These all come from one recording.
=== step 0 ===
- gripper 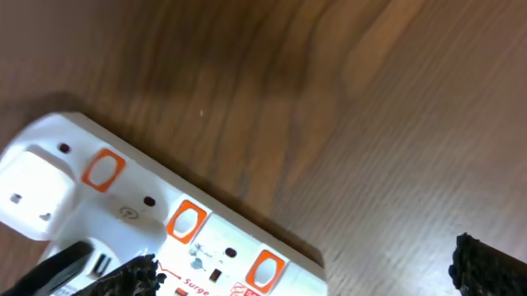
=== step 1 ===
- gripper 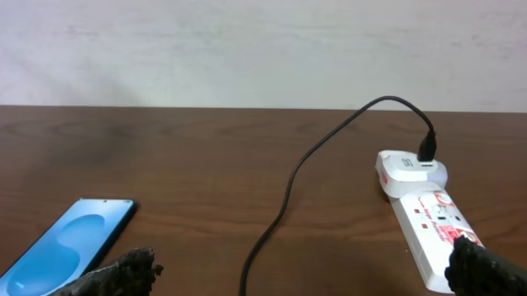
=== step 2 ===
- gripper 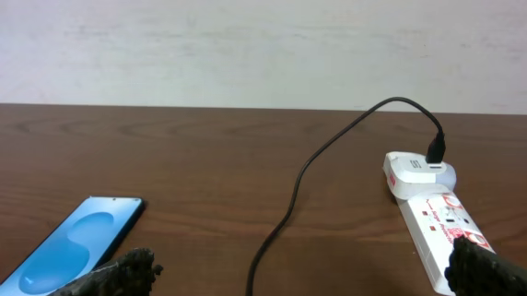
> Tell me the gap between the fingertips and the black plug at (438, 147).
28.9 cm
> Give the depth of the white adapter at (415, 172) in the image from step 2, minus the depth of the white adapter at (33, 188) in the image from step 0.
16.2 cm
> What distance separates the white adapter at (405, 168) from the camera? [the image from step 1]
33.1 cm
